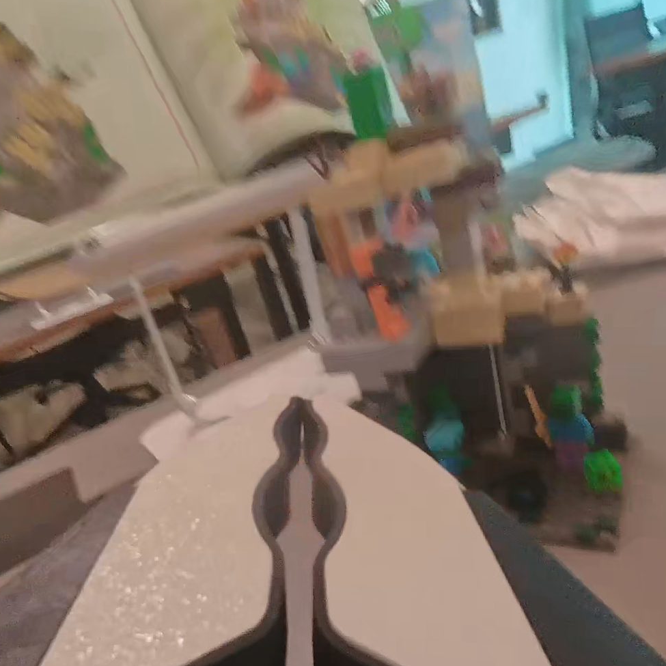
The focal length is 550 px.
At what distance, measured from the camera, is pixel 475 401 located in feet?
1.012

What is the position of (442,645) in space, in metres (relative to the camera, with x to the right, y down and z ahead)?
(0.014, 0.039, 0.063)

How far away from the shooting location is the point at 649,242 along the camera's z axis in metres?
0.547

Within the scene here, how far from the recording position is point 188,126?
1.351 feet

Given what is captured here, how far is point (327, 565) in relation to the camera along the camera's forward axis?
75mm

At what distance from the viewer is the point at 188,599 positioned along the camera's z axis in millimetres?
67

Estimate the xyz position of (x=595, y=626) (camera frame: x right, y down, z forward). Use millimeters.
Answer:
(34, 39, 68)

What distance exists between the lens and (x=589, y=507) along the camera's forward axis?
0.255 metres

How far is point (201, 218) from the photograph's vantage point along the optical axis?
391 mm

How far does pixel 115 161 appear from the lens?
386 millimetres

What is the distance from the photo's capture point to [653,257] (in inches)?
20.97
